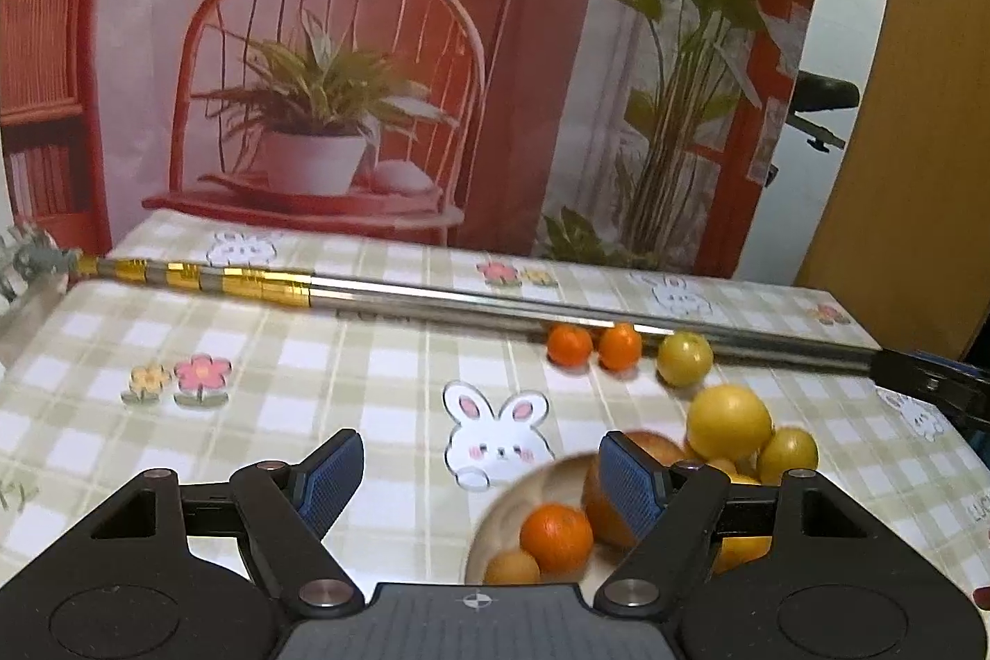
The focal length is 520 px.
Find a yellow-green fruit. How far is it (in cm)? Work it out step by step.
Position in the image: (684, 358)
Edge pixels: (682, 387), (687, 332)
Size in pixels = √((687 - 682)² + (387 - 332)²) = 55 px
Actual size ≈ 4.2 cm
Depth = focal length · actual size / size in pixels = 520 · 4.2 / 55 = 39.7 cm
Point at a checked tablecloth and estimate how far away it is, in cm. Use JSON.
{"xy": [281, 397], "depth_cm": 30.7}
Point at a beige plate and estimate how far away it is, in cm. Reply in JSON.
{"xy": [489, 531], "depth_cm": 23.4}
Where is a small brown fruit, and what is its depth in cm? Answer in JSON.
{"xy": [511, 567], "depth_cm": 20.9}
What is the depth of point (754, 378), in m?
0.410
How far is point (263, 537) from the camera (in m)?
0.070
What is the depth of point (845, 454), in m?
0.339
